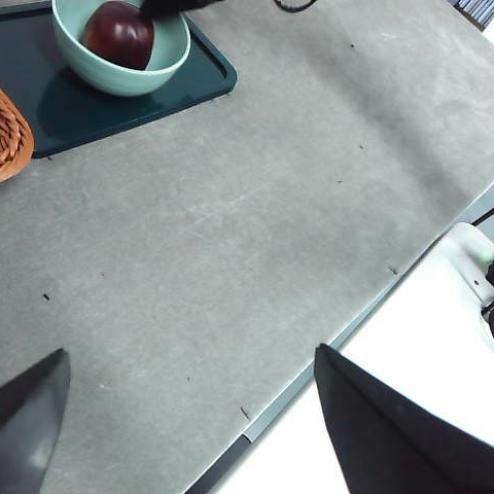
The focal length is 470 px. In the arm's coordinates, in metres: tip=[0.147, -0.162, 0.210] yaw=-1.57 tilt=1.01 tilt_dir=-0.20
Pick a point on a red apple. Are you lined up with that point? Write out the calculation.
Red apple: at (118, 33)
Going straight down, the gripper lands at: (95, 483)
Error right in the picture: about -0.030 m (measured parallel to the ground, though from here the point appears right of the landing spot)
Error up in the picture: about 0.326 m
Picture right, in the arm's axes = (cos(yaw), sin(yaw)) = (cos(-1.57), sin(-1.57)) = (0.001, -1.000)
Picture up, in the arm's axes = (-sin(yaw), cos(yaw)) = (1.000, 0.001)
Move = error right * picture right + error up * picture up = -0.030 * (0.001, -1.000) + 0.326 * (1.000, 0.001) = (0.326, 0.030) m
New position = tip + move = (0.147, -0.162) + (0.326, 0.030) = (0.473, -0.132) m
Length of the move = sqrt(0.326^2 + 0.030^2) = 0.327 m
Lined up (within 0.02 m)? 0.327 >= 0.02, so no
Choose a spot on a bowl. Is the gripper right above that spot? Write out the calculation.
Bowl: at (114, 79)
Going straight down, the gripper lands at: (95, 483)
Error right in the picture: about -0.027 m (measured parallel to the ground, though from here the point appears right of the landing spot)
Error up in the picture: about 0.292 m
Picture right, in the arm's axes = (cos(yaw), sin(yaw)) = (cos(-1.57), sin(-1.57)) = (0.001, -1.000)
Picture up, in the arm's axes = (-sin(yaw), cos(yaw)) = (1.000, 0.001)
Move = error right * picture right + error up * picture up = -0.027 * (0.001, -1.000) + 0.292 * (1.000, 0.001) = (0.292, 0.027) m
New position = tip + move = (0.147, -0.162) + (0.292, 0.027) = (0.439, -0.135) m
Length of the move = sqrt(0.292^2 + 0.027^2) = 0.293 m
Lined up (within 0.02 m)? 0.293 >= 0.02, so no
